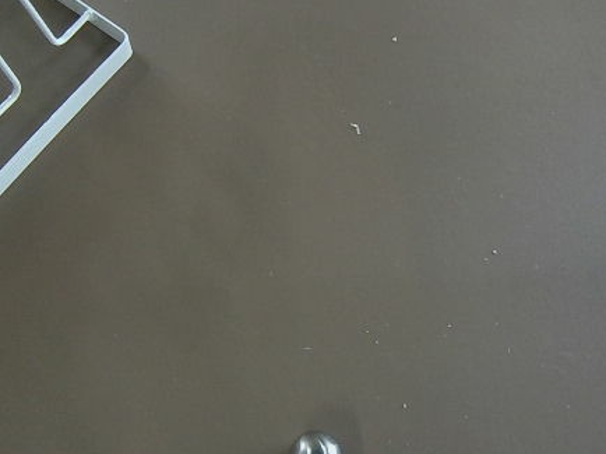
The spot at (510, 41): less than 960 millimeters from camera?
Yep.
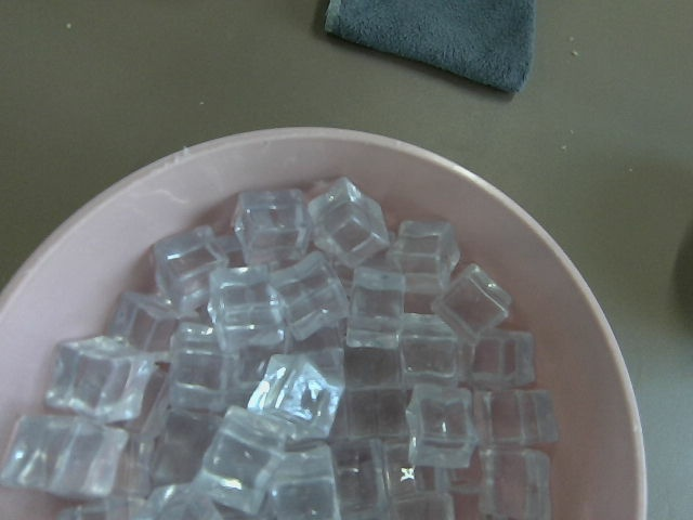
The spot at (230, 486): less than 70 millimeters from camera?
Nope.
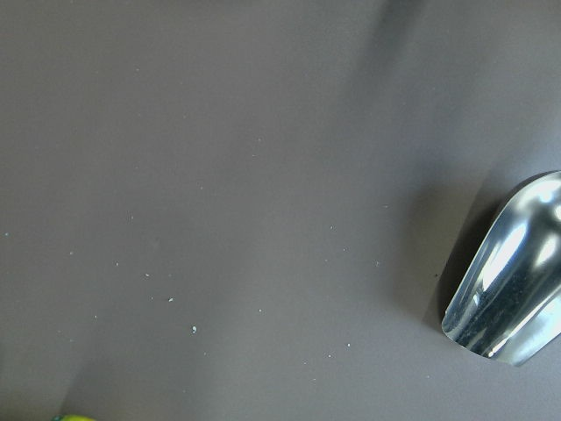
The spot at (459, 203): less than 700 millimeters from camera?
Yep.
